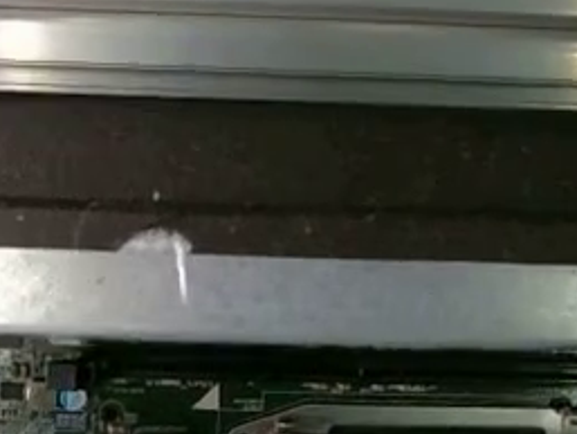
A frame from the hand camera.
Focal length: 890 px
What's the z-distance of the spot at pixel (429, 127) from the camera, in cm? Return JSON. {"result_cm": 6.7}
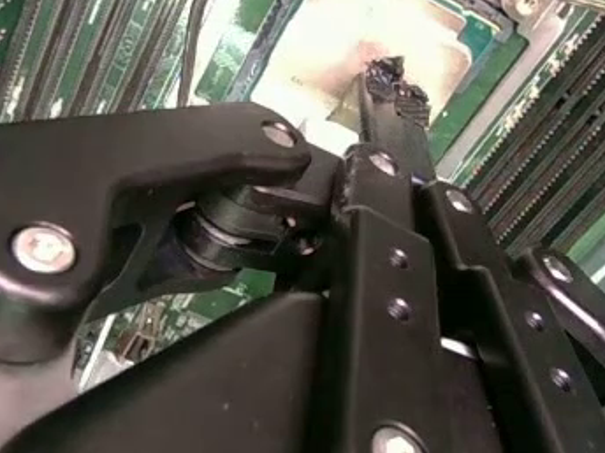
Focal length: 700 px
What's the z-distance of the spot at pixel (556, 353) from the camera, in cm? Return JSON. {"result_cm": 9.2}
